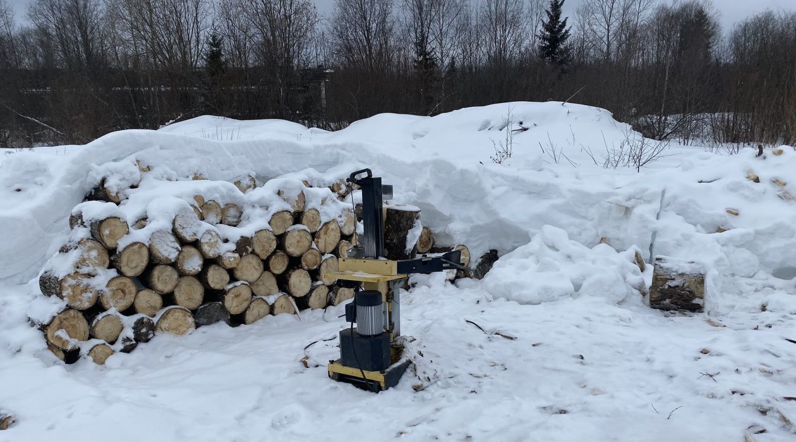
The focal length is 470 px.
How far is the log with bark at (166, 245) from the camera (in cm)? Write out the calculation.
Edge pixels: (164, 230), (164, 264)
Physical size ~ 29.0 cm
Apparent size = 264 - 230 = 34 px
Depth = focal length * physical size / apparent size = 470 * 29.0 / 34 = 400.9 cm
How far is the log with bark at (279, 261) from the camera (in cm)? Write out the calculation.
Edge pixels: (278, 250), (278, 275)
Physical size ~ 25.9 cm
Apparent size = 275 - 250 = 25 px
Depth = focal length * physical size / apparent size = 470 * 25.9 / 25 = 486.9 cm
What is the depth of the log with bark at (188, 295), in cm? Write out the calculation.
Edge pixels: (189, 275), (189, 309)
Physical size ~ 31.3 cm
Apparent size = 309 - 275 = 34 px
Depth = focal length * physical size / apparent size = 470 * 31.3 / 34 = 432.7 cm
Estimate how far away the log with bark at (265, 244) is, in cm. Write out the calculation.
Edge pixels: (264, 229), (264, 259)
Physical size ~ 30.5 cm
Apparent size = 259 - 229 = 30 px
Depth = focal length * physical size / apparent size = 470 * 30.5 / 30 = 477.8 cm
